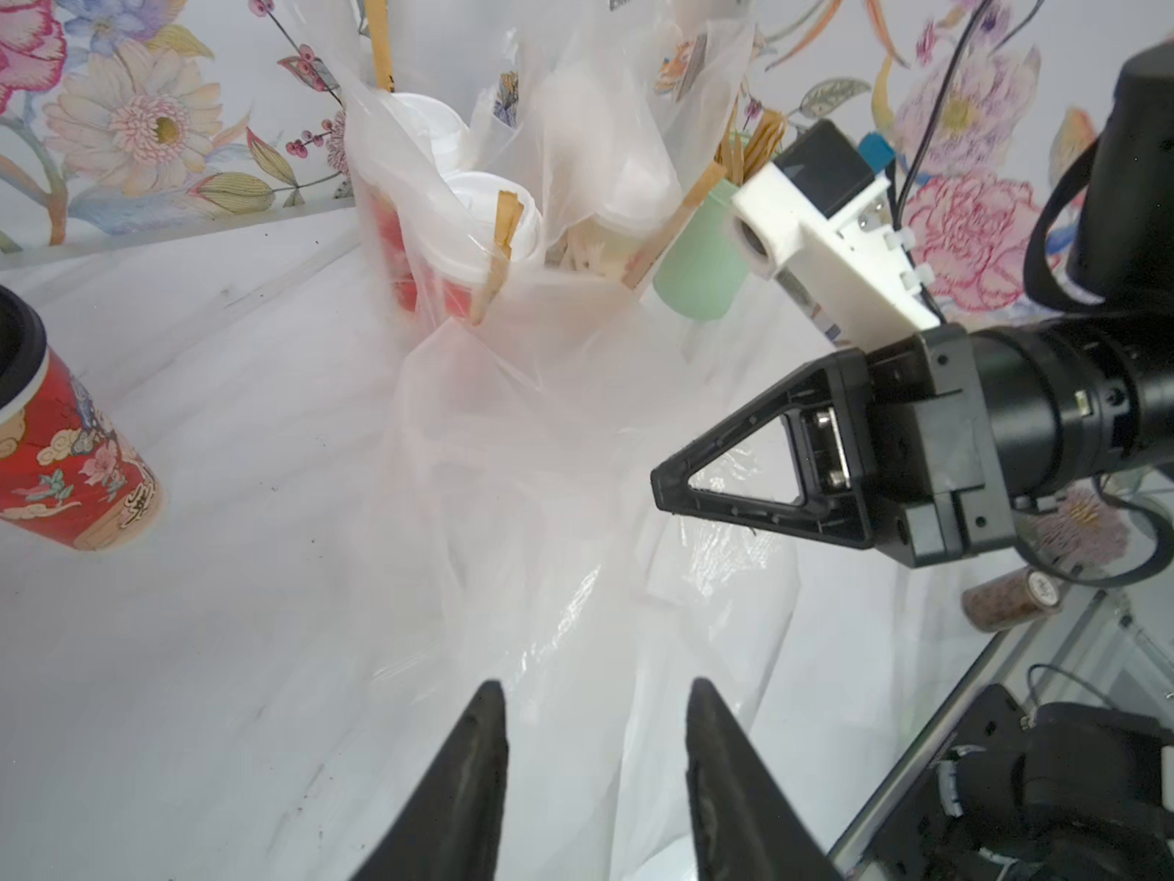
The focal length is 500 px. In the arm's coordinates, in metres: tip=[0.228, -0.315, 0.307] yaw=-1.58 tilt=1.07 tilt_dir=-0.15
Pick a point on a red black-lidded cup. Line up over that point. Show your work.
Red black-lidded cup: at (30, 457)
Spot straight below the gripper: (492, 757)
Error right in the image ~ -0.250 m
Error up in the image ~ 0.115 m
Image right, in the arm's axes = (cos(yaw), sin(yaw)) = (cos(-1.58), sin(-1.58)) = (-0.009, -1.000)
Image up, in the arm's axes = (-sin(yaw), cos(yaw)) = (1.000, -0.009)
Move = error right * image right + error up * image up = -0.250 * (-0.009, -1.000) + 0.115 * (1.000, -0.009) = (0.117, 0.249) m
New position = tip + move = (0.228, -0.315) + (0.117, 0.249) = (0.345, -0.066) m
Distance to move = sqrt(0.117**2 + 0.249**2) = 0.275 m
Lined up to begin with (within 0.02 m)? 0.275 >= 0.02, so no
